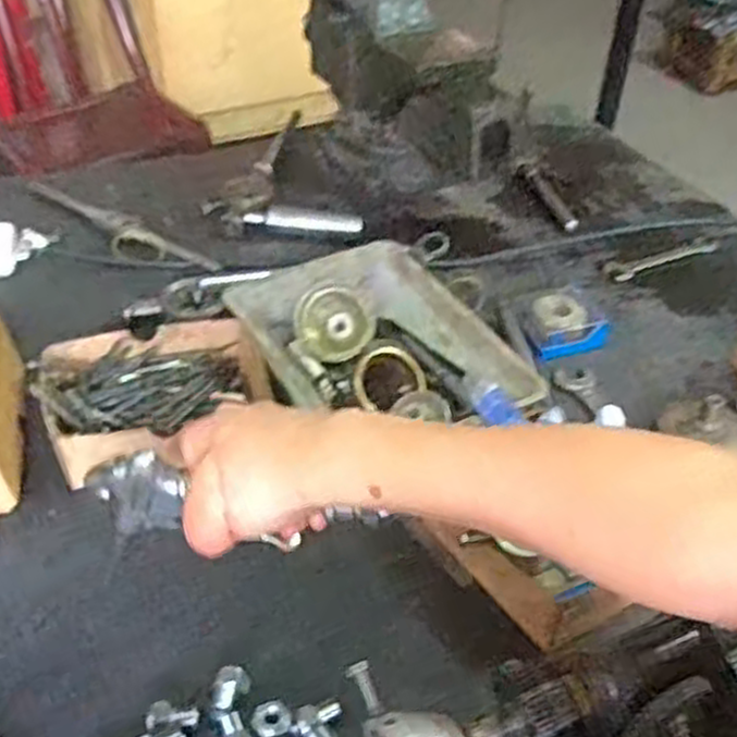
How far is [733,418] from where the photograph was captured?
728mm

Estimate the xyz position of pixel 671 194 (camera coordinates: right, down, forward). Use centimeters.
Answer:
(37.7, -20.6, 110.5)

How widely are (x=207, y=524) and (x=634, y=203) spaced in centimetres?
80.5

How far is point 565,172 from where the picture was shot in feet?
3.65

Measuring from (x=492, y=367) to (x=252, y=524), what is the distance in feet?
1.16

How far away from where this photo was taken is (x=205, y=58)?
213.7cm

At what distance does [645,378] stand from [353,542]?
366 mm

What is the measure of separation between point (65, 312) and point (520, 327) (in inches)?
17.82

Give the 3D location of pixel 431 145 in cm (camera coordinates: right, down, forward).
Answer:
(7.4, -24.5, 104.2)

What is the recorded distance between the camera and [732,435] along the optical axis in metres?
0.72

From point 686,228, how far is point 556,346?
317mm

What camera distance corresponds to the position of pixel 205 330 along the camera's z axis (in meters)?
0.78

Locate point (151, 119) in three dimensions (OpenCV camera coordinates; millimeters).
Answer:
(-429, -476, 1840)

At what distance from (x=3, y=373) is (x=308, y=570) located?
289 mm

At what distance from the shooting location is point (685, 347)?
847 millimetres

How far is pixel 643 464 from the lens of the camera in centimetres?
31.1

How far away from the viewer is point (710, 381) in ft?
2.63

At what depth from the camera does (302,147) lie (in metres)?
1.14
